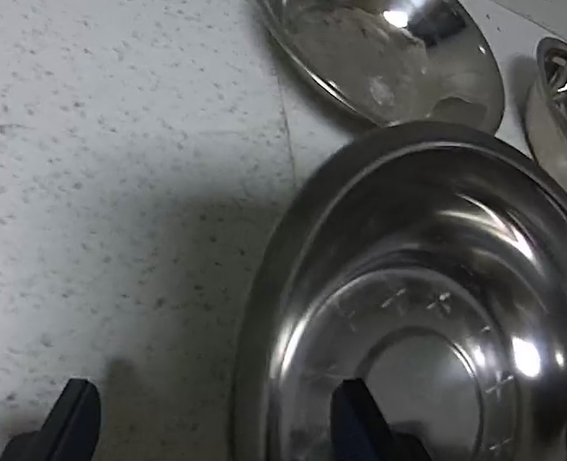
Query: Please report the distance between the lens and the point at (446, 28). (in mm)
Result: The point at (446, 28) is at a depth of 218 mm.
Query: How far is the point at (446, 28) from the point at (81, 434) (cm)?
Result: As the crow flies, the point at (446, 28) to the point at (81, 434) is 22.3 cm.
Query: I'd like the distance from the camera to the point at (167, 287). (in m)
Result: Measured from the camera, the point at (167, 287) is 0.148 m away.
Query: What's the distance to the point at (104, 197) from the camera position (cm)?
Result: Measured from the camera, the point at (104, 197) is 14.9 cm away.
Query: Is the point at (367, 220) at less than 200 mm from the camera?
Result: Yes
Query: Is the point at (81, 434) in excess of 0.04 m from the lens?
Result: Yes
